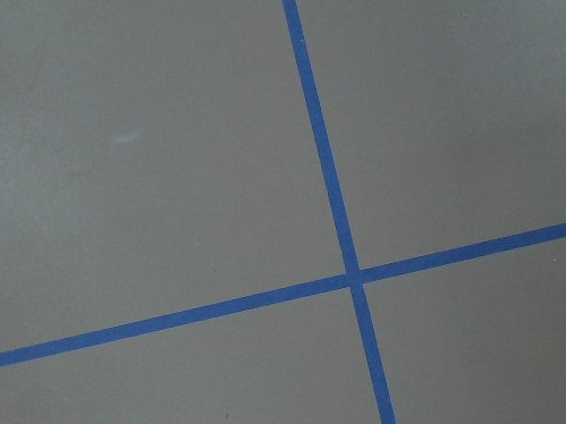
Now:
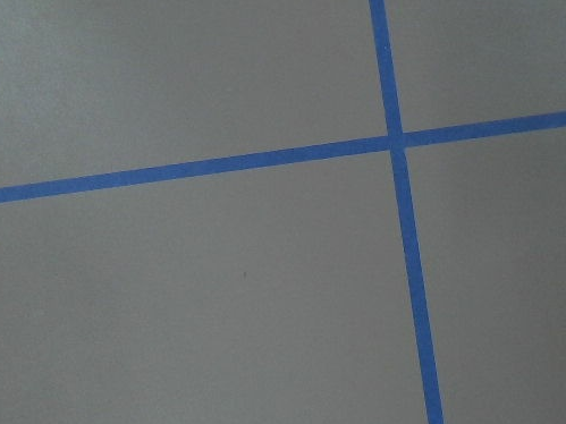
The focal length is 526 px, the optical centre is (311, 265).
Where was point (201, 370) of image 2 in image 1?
out of view
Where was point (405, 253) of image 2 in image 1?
[373, 382]
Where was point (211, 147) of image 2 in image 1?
[184, 299]
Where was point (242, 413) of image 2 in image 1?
out of view
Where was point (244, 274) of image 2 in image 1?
[225, 416]
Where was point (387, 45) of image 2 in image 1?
[337, 190]
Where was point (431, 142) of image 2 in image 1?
[386, 276]
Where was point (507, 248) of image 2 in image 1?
[467, 369]
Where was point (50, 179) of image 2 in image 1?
[37, 341]
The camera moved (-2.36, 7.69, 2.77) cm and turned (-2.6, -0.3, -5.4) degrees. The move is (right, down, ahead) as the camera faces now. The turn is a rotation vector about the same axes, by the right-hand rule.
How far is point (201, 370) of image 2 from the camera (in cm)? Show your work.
Match in image 1: out of view, so can't triangulate
Depth ≈ 34.7 cm
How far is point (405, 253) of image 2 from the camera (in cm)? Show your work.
Match in image 1: (373, 382)
Lens distortion: small
Corrected for the turn = (373, 382) rotated by (2.6, 0.3, 5.4) degrees = (365, 363)
Parallax in y = 363 - 253 = 110 px
Pixels from centre = 363 - 265 = 98 px
Depth = (focal length * move down - pixels from centre * move ahead) / parallax = (526 * 7.69 - 98 * 2.77) / 110 = (4044.94 - 271.46) / 110 = 3773.48 / 110 = 34.3 cm
